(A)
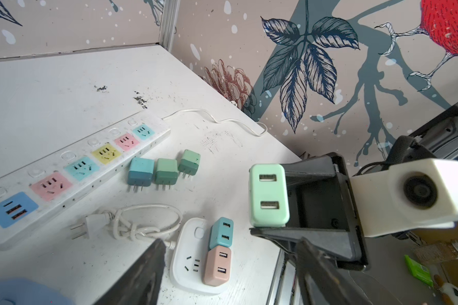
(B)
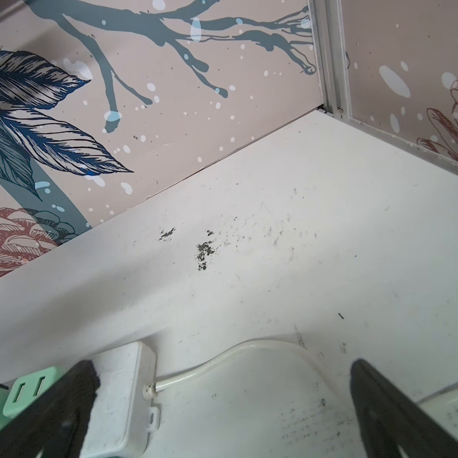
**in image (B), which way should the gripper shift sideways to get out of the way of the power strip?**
right

